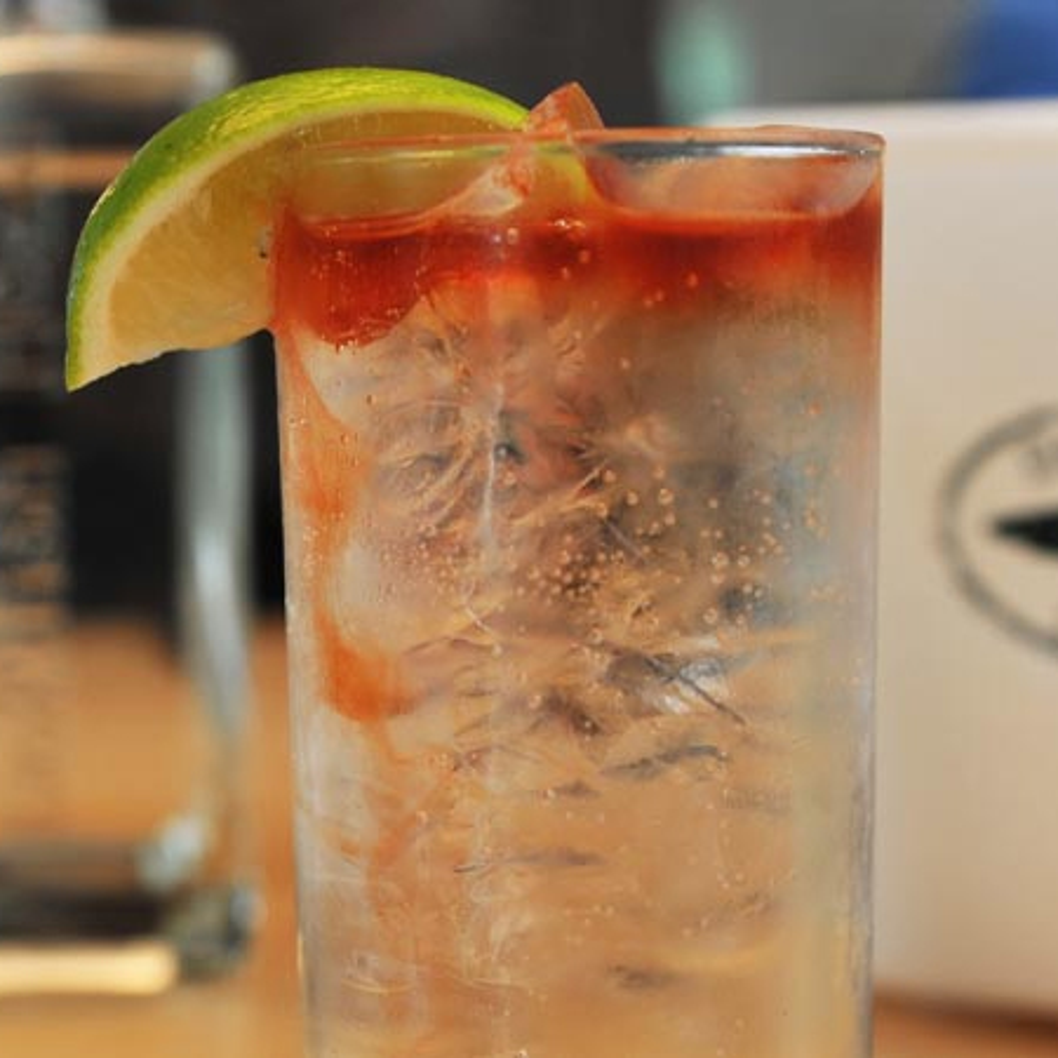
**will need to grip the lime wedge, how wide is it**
about 23 mm

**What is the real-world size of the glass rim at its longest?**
about 57 mm

